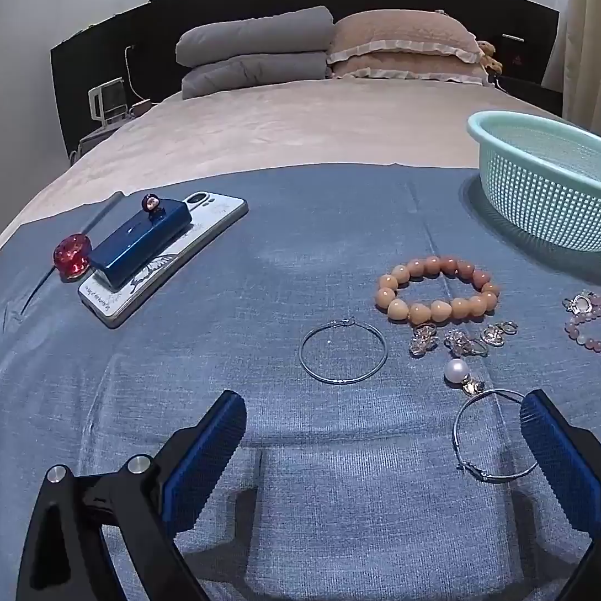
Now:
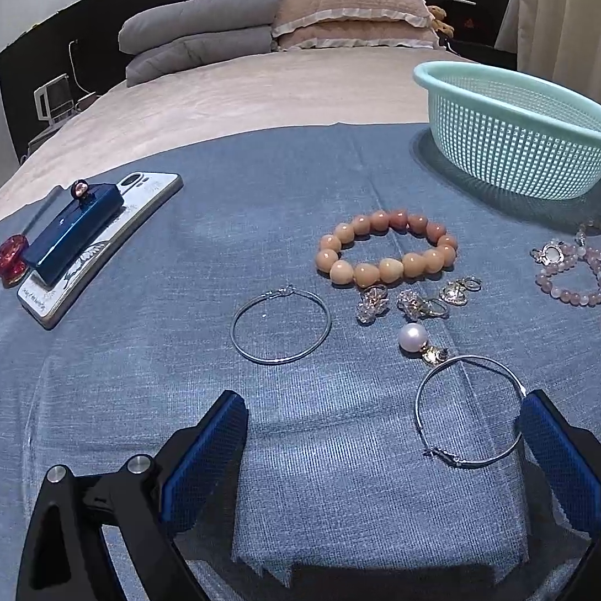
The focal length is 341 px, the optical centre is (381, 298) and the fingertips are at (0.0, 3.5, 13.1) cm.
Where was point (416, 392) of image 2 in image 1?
[456, 416]
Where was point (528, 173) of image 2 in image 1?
[567, 226]
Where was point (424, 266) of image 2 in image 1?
[469, 310]
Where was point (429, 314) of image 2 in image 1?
[471, 352]
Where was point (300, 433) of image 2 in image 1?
[356, 442]
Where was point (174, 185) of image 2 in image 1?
[240, 209]
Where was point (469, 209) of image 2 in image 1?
[511, 258]
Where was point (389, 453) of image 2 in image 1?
[429, 464]
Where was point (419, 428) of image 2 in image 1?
[455, 446]
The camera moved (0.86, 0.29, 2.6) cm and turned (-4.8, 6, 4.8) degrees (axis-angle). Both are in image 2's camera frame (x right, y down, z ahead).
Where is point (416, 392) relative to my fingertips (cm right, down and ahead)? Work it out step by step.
Same point in image 1: (456, 416)
Lens distortion: too large to triangulate
Depth ≈ 12.8 cm
Right of the camera = (x - centre x) · depth / focal length = (416 - 381) · 12.8 / 341 = 1.3 cm
Down from the camera = (y - centre y) · depth / focal length = (392 - 298) · 12.8 / 341 = 3.5 cm
Offset = (right, down, depth) - fingertips = (1.3, 3.5, 12.8) - (0.0, 3.5, 13.1) = (1.3, 0.0, -0.3) cm
If I closed now, would that point be between the fingertips? yes
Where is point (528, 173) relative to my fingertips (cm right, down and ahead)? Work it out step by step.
Same point in image 1: (567, 226)
Lens distortion: too large to triangulate
Depth ≈ 21.7 cm
Right of the camera ≈ 10.6 cm
Down from the camera ≈ -9.0 cm
Offset = (right, down, depth) - fingertips = (10.6, -9.0, 21.7) - (0.0, 3.5, 13.1) = (10.6, -12.5, 8.6) cm
If I closed now, would that point be between the fingertips? no
